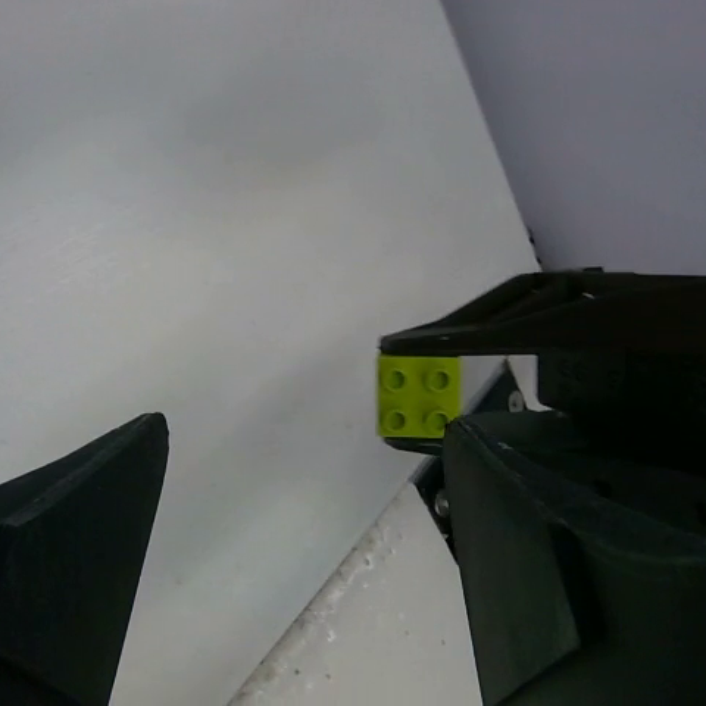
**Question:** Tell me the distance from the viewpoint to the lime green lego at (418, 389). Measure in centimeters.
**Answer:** About 21.5 centimeters from the camera.

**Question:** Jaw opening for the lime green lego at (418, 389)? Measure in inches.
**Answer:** About 1.2 inches, judging by the image.

